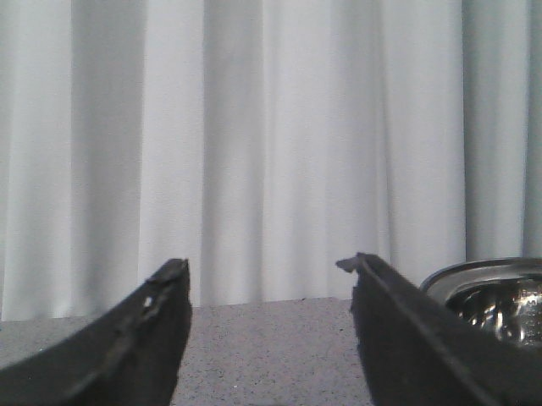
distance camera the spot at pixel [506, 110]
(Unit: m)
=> 0.646 metres or so.
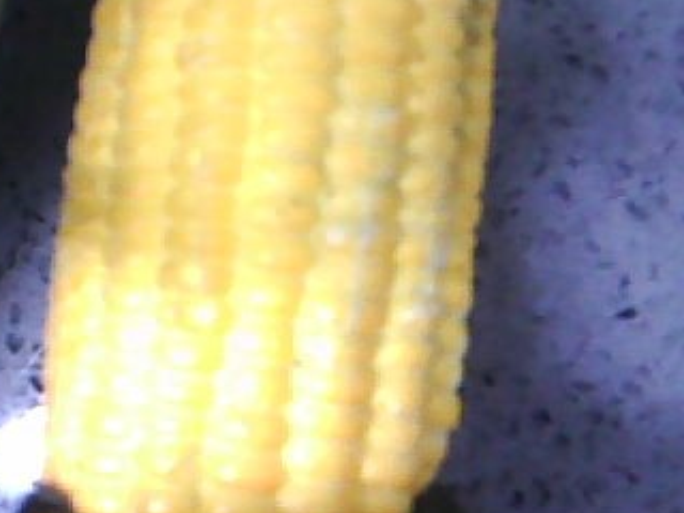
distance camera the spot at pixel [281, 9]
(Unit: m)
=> 0.097 metres or so.
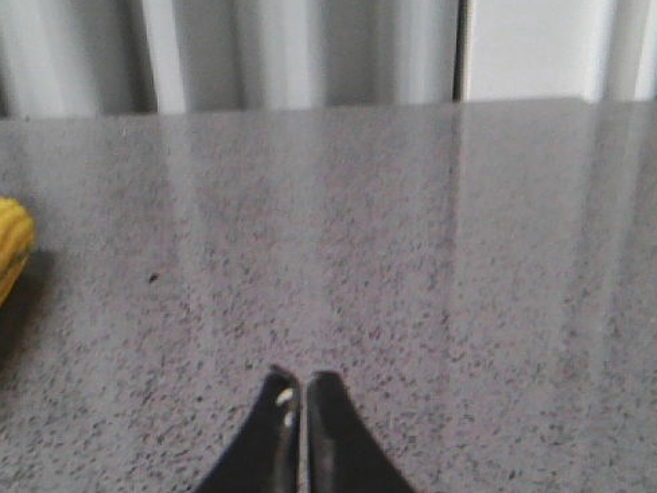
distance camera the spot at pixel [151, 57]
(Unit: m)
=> 0.646 metres or so.
